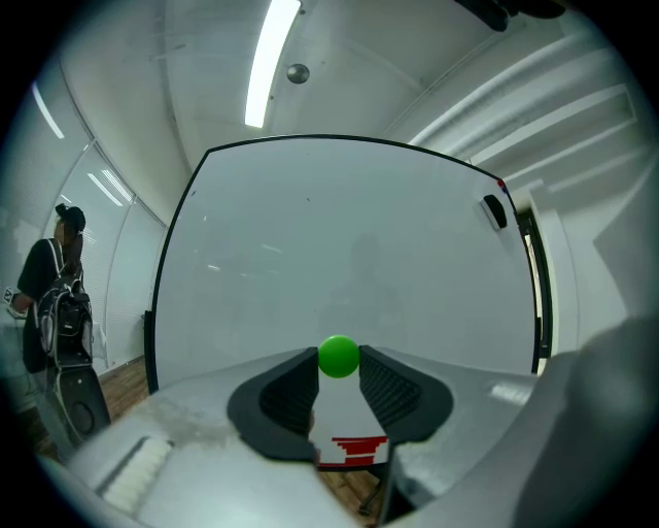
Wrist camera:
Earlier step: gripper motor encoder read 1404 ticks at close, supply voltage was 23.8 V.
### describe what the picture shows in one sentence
A fisheye view from a gripper holding a green ball in front of a large whiteboard, with a person wearing a backpack off to the left.

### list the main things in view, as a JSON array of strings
["whiteboard", "gripper", "green ball", "person", "backpack", "ceiling light", "board eraser"]

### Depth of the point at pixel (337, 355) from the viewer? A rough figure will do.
10 cm

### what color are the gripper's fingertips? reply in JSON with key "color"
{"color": "black"}

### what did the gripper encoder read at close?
The gripper encoder read 1404 ticks at close.

